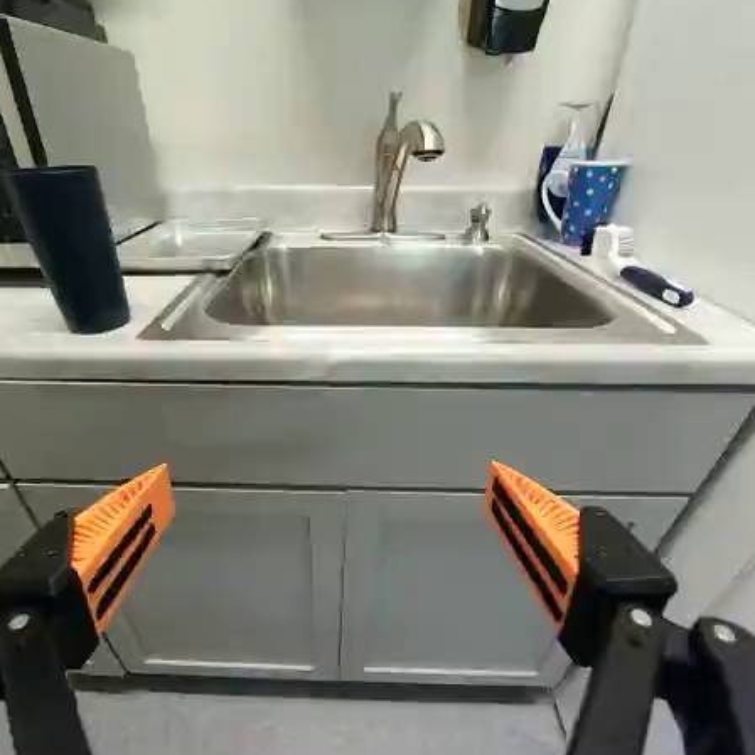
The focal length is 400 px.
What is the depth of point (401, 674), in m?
0.781
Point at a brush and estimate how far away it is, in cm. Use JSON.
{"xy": [654, 285], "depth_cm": 53.5}
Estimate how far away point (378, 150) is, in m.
0.763
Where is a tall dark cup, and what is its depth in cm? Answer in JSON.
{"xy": [73, 248], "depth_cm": 41.9}
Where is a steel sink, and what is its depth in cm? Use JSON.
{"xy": [412, 289], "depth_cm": 83.6}
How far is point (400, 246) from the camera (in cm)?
80.5
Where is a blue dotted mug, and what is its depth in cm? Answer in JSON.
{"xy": [590, 198], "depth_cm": 71.3}
